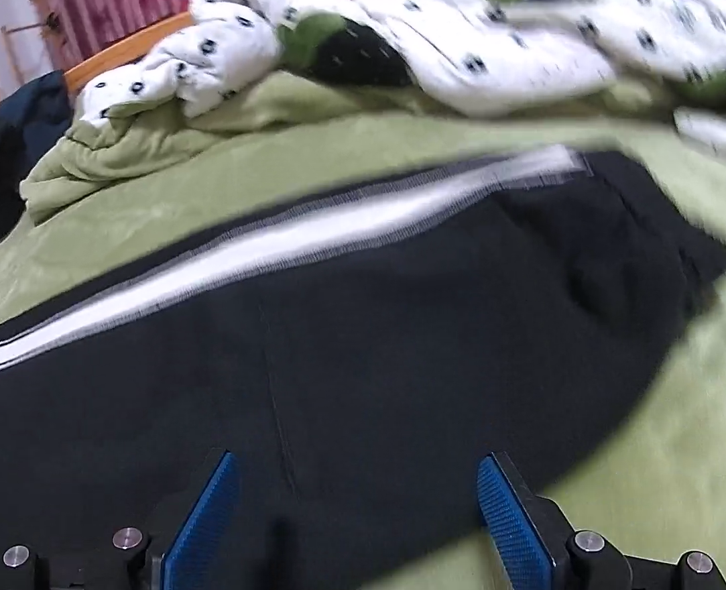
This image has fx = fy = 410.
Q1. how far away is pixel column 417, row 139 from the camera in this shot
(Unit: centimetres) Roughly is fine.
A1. I'd estimate 46 centimetres.

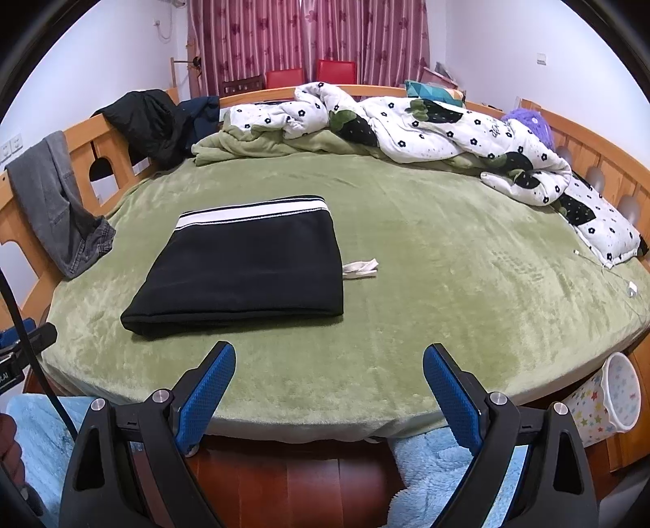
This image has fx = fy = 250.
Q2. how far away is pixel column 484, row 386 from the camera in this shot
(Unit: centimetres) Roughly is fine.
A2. I'd estimate 25 centimetres.

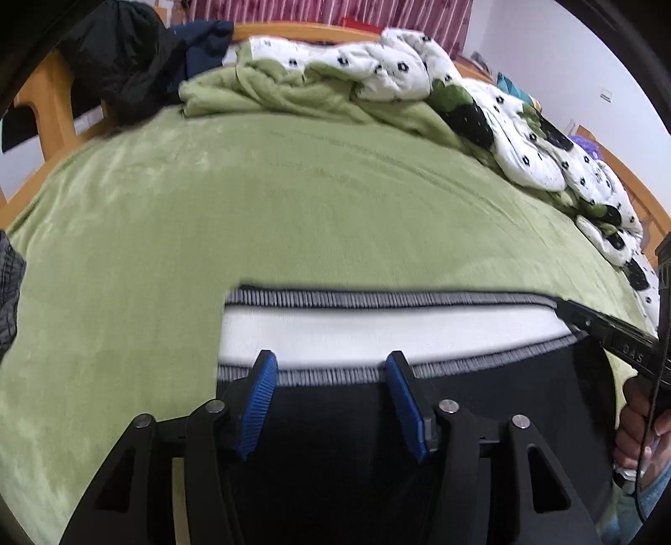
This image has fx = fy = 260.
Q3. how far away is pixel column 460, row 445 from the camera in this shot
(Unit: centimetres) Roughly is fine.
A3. I'd estimate 6 centimetres.

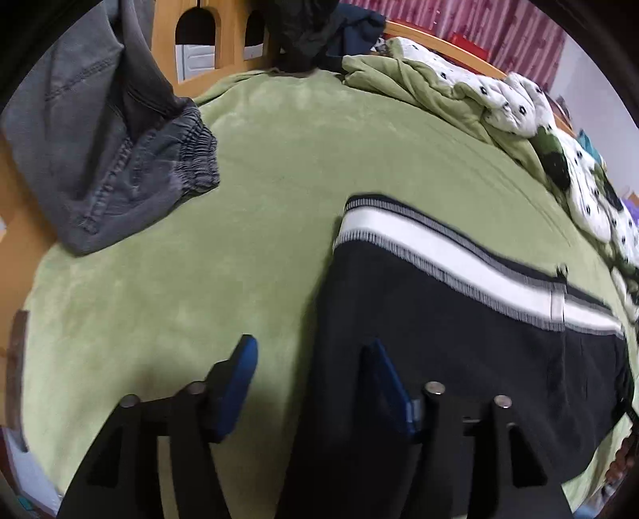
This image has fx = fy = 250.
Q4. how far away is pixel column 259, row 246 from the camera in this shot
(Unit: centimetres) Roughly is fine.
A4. I'd estimate 19 centimetres.

